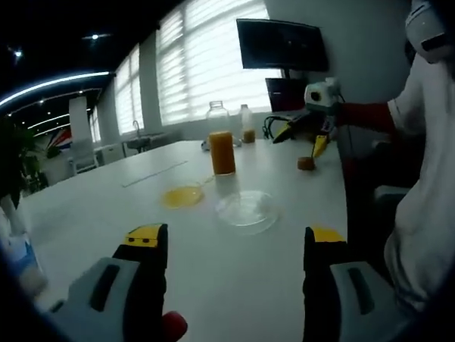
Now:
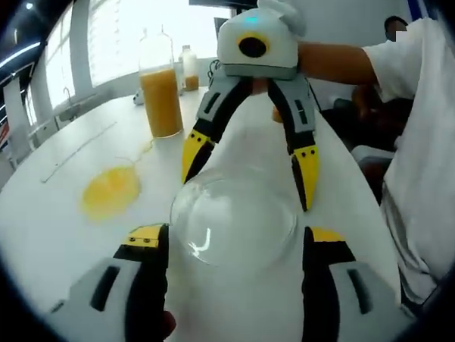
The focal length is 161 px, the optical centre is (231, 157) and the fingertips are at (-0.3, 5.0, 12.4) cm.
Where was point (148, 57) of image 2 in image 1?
[213, 122]
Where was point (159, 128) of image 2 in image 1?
[219, 168]
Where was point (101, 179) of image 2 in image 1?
[176, 191]
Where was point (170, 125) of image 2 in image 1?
[227, 167]
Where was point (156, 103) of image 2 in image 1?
[219, 153]
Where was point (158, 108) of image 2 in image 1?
[220, 156]
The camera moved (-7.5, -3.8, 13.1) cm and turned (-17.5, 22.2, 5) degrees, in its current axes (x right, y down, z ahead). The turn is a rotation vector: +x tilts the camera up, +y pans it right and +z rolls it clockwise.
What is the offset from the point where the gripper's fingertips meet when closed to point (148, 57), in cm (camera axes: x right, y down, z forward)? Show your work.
Match in image 1: (213, 122)
Lens distortion: too large to triangulate
Depth by eye ~ 19.5 cm
Right of the camera ~ -13.5 cm
Down from the camera ~ -16.2 cm
Offset = (right, down, depth) - fingertips = (-13.5, -16.2, 19.5) - (-0.3, 5.0, 12.4) = (-13.2, -21.2, 7.1) cm
Between the fingers? no
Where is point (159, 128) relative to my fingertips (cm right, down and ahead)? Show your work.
Match in image 1: (219, 168)
Lens distortion: too large to triangulate
Depth by eye ~ 26.4 cm
Right of the camera ~ -12.9 cm
Down from the camera ~ -5.2 cm
Offset = (right, down, depth) - fingertips = (-12.9, -5.2, 26.4) - (-0.3, 5.0, 12.4) = (-12.6, -10.2, 14.0) cm
Between the fingers? no
